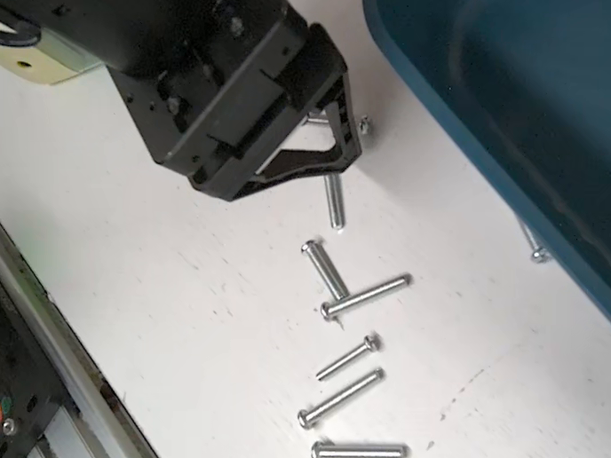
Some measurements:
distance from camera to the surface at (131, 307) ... 35 centimeters.
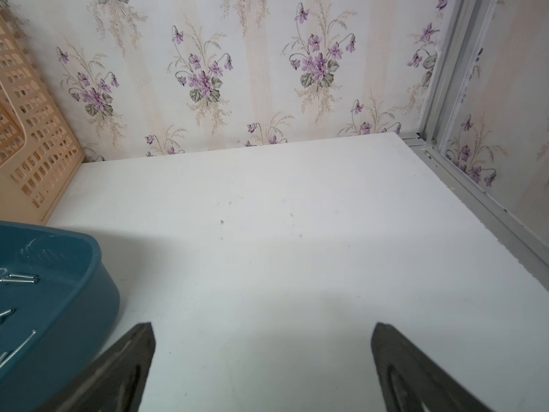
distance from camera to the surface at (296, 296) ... 22 centimeters.
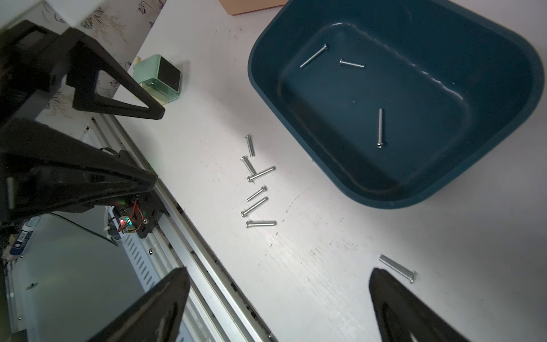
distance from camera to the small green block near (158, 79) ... 35 centimeters.
